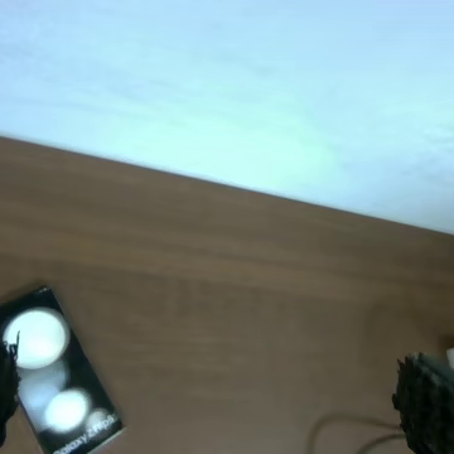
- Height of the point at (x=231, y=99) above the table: 15.6 cm
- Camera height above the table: 44.7 cm
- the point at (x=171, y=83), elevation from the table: 15.4 cm
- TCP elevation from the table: 35.3 cm
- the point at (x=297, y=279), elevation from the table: 0.0 cm
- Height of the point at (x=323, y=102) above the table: 18.7 cm
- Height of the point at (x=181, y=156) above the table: 4.2 cm
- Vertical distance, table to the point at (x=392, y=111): 20.3 cm
